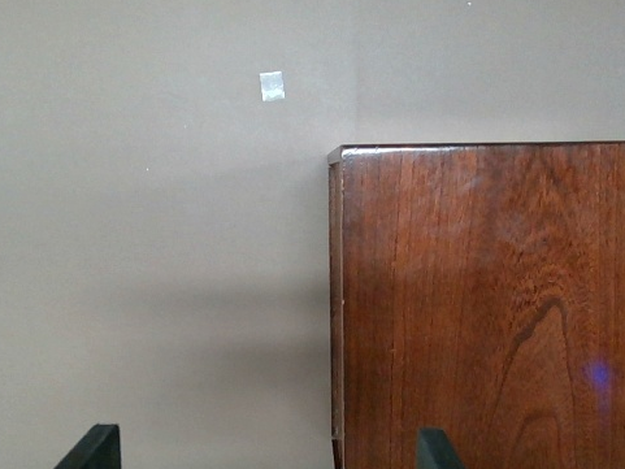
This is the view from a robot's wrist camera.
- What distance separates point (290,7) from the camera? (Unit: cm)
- Maybe 54.4 cm.
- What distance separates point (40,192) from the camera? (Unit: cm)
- Maybe 56.1 cm.
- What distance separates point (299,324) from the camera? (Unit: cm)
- Maybe 58.7 cm.
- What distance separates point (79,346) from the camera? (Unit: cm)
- Maybe 58.4 cm.
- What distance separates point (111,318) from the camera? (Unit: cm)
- Maybe 58.1 cm.
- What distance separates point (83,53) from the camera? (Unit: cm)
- Maybe 54.4 cm.
